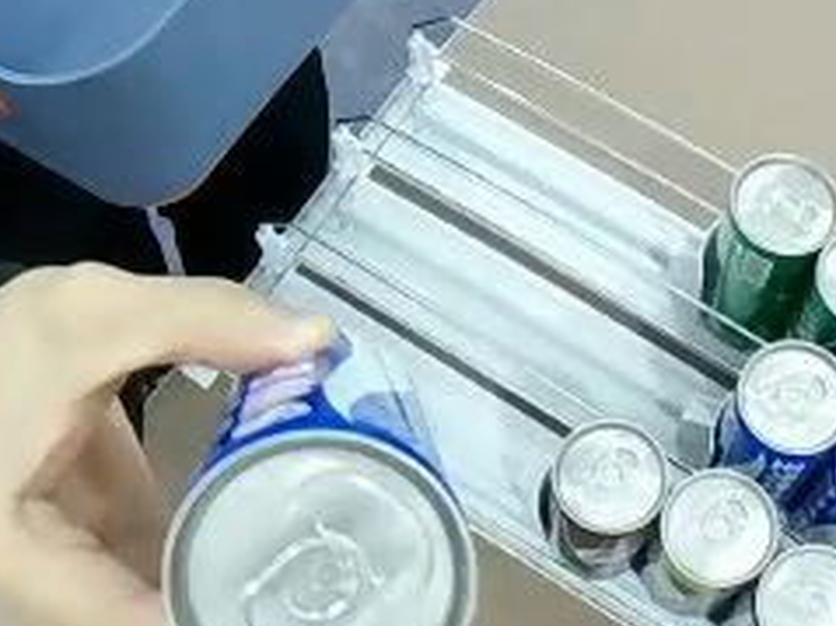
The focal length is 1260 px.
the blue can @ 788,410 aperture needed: 5 centimeters.
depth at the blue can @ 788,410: 53 centimeters.
